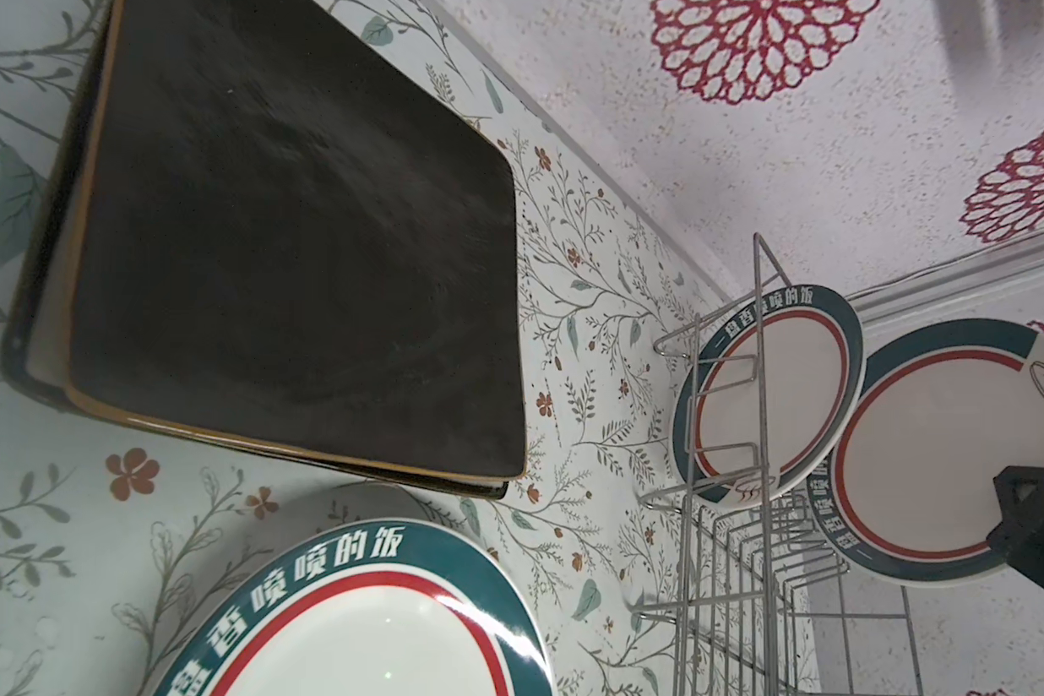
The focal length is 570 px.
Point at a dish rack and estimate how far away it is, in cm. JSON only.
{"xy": [723, 644], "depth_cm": 50.2}
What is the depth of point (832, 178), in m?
0.594
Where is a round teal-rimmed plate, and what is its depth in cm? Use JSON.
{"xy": [813, 328], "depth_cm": 43.4}
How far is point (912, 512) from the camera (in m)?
0.431
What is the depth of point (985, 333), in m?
0.421
